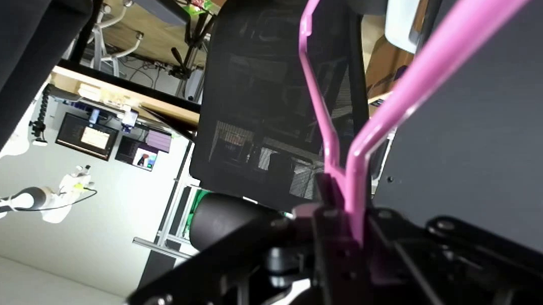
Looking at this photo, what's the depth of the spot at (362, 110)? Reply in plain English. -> From the viewpoint of this photo, the spot at (362, 110) is 65.4 cm away.
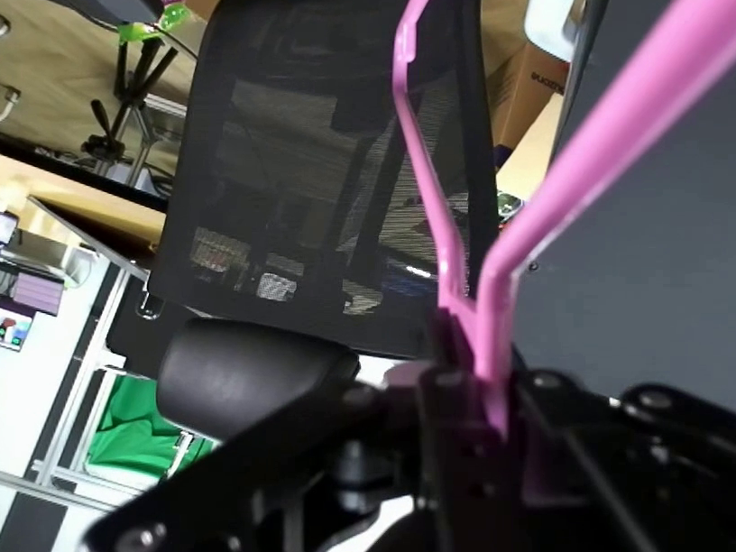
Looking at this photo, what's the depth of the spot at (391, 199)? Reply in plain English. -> From the viewpoint of this photo, the spot at (391, 199) is 78.9 cm away.
